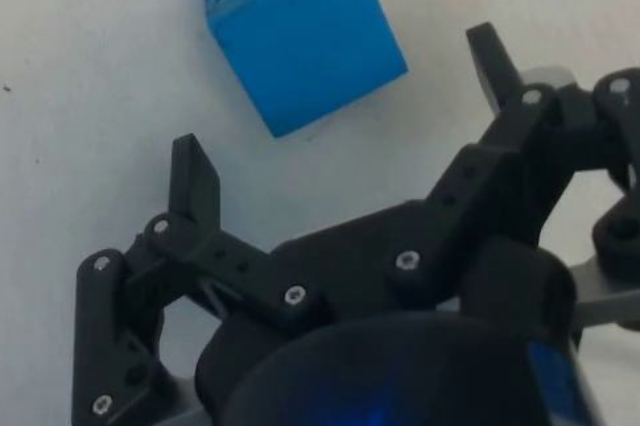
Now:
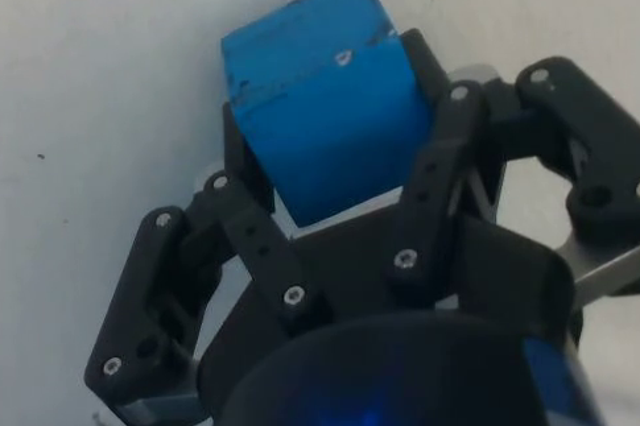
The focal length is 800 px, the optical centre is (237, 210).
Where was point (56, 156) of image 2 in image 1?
[23, 89]
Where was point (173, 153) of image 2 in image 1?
[147, 87]
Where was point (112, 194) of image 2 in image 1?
[85, 132]
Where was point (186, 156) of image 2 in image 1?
[161, 90]
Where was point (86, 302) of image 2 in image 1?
[63, 250]
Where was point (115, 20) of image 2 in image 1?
out of view
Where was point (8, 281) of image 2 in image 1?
out of view
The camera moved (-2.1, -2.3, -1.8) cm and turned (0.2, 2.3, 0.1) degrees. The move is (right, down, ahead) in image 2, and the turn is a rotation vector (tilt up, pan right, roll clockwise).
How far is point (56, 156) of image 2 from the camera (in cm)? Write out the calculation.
Same point in image 1: (23, 89)
Lens distortion: small
Without the rotation = (23, 89) rotated by (-0.2, -2.3, -0.1) degrees = (-12, 91)
Parallax in x = -12 - 56 = -68 px
Pixels from centre = -12 - 237 = -249 px
Depth = (focal length × move right - pixels from centre × move ahead) / parallax = (800 × (-2.1) - (-249) × (-1.8)) / (-68) = (-1680 - 448.2) / (-68) = -2128.2 / (-68) = 31.3 cm
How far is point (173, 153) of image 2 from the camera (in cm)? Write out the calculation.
Same point in image 1: (147, 87)
Lens distortion: small
Without the rotation = (147, 87) rotated by (-0.2, -2.3, -0.1) degrees = (114, 89)
Parallax in y = 89 - 153 = -64 px
Pixels from centre = 89 - 210 = -121 px
Depth = (focal length × move down - pixels from centre × move ahead) / parallax = (800 × (-2.3) - (-121) × (-1.8)) / (-64) = (-1840 - 217.8) / (-64) = -2057.8 / (-64) = 32.2 cm
